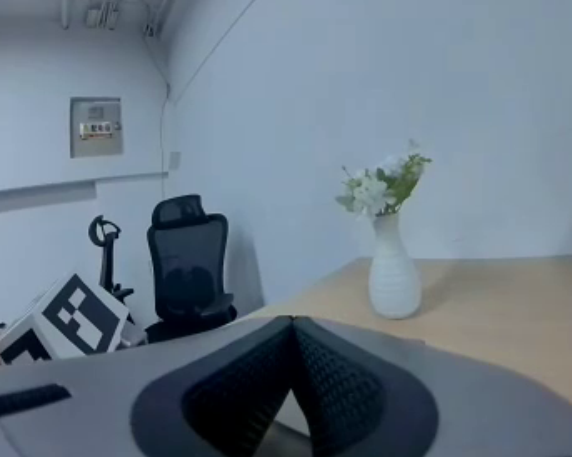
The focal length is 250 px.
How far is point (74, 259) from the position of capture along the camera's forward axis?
184.1 cm

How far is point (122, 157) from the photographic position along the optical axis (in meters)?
2.009

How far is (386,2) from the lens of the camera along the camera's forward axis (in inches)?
23.48

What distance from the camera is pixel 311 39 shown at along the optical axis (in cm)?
86.1

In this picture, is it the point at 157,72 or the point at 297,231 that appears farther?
the point at 157,72

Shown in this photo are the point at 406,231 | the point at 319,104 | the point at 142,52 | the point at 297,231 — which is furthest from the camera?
the point at 142,52

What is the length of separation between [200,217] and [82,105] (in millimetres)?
1725

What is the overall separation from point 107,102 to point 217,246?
72.83 inches

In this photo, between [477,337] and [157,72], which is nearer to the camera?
[477,337]

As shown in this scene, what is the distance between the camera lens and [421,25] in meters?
0.551

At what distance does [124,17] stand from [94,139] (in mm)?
1268

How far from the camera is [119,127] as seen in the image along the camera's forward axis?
6.463ft

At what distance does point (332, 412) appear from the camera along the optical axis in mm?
77

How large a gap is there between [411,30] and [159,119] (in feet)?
7.638

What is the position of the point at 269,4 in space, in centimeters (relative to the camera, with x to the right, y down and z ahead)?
(-9.8, -111.9, 97.5)

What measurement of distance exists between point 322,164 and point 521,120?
69.2cm

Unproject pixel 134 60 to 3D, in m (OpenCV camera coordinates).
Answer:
(-1.543, -1.619, 1.970)

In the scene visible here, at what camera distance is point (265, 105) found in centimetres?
115.5

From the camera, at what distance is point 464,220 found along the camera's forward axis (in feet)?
2.041

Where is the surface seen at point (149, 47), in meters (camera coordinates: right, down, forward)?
(-1.447, -1.819, 2.030)

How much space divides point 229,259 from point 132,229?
105.1cm

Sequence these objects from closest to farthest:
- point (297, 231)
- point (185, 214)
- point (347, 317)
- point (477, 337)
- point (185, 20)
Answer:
1. point (477, 337)
2. point (347, 317)
3. point (297, 231)
4. point (185, 214)
5. point (185, 20)

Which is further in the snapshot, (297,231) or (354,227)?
(297,231)
